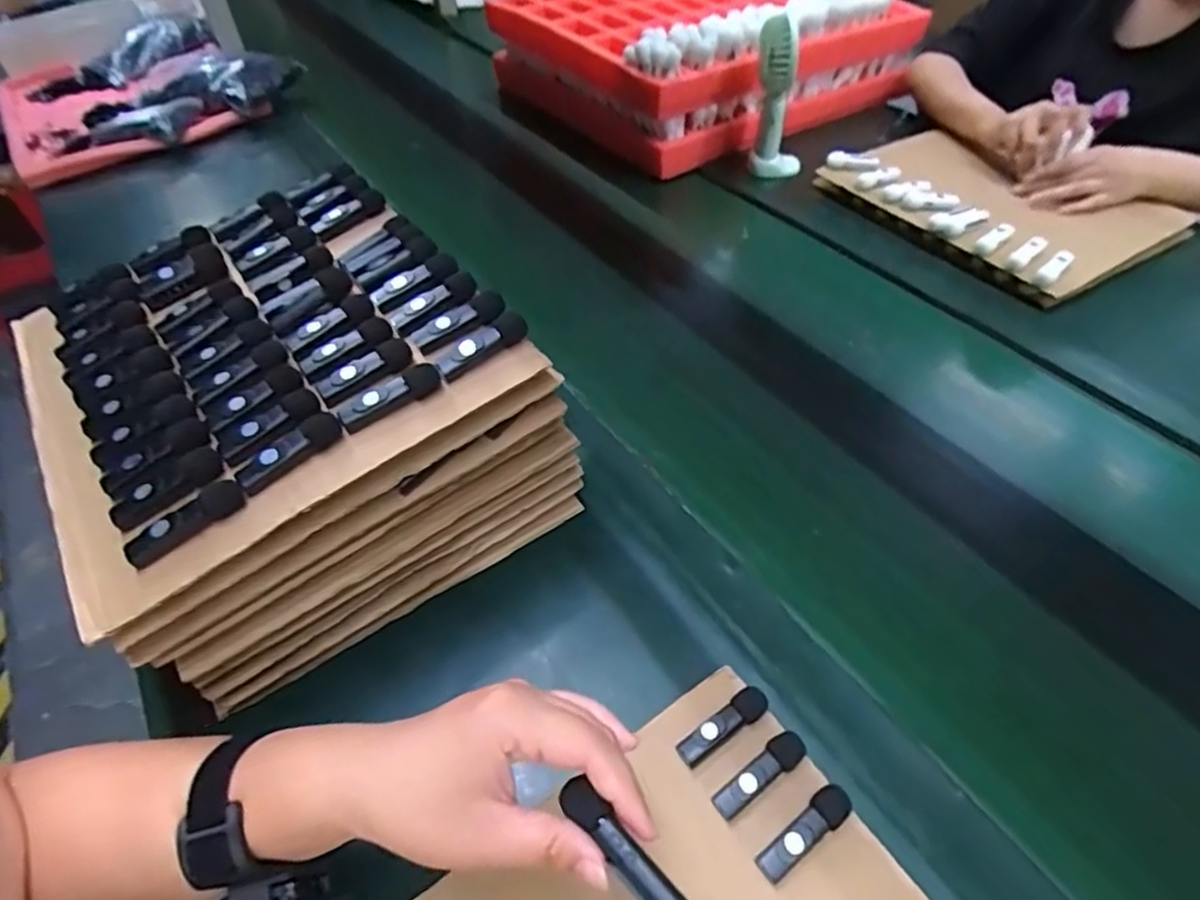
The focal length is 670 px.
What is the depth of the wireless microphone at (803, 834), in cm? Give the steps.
Edges: (762, 874), (845, 792)
Physical size parallel to the image plane ~ 6.6 cm
Size in pixels = sqrt((845 - 762)**2 + (874 - 792)**2) = 117 px
Distance = focal length * physical size / size in pixels = 670 * 6.6 / 117 = 37.8 cm
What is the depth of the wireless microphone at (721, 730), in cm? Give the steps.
Edges: (683, 761), (763, 693)
Physical size parallel to the image plane ~ 6.7 cm
Size in pixels = sqrt((763 - 683)**2 + (761 - 693)**2) = 105 px
Distance = focal length * physical size / size in pixels = 670 * 6.7 / 105 = 42.8 cm
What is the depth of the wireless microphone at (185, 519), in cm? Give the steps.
Edges: (126, 558), (241, 487)
Physical size parallel to the image plane ~ 7.6 cm
Size in pixels = sqrt((241 - 126)**2 + (558 - 487)**2) = 135 px
Distance = focal length * physical size / size in pixels = 670 * 7.6 / 135 = 37.7 cm
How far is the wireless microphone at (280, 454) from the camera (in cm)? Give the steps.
Edges: (237, 483), (336, 419)
Physical size parallel to the image plane ~ 7.0 cm
Size in pixels = sqrt((336 - 237)**2 + (483 - 419)**2) = 118 px
Distance = focal length * physical size / size in pixels = 670 * 7.0 / 118 = 39.7 cm
